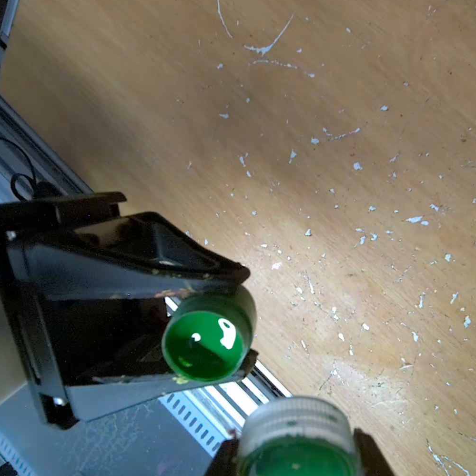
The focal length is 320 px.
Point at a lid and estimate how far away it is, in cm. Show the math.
Position in the image: (292, 420)
Edge pixels: (237, 462), (357, 450)
Apparent size = √((357 - 237)² + (462 - 450)²) = 121 px
Physical size ≈ 3.0 cm
Distance from the camera = focal length · physical size / apparent size = 320 · 3.0 / 121 = 7.9 cm
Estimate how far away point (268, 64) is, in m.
0.319
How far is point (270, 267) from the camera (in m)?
0.361
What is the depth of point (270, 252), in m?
0.357
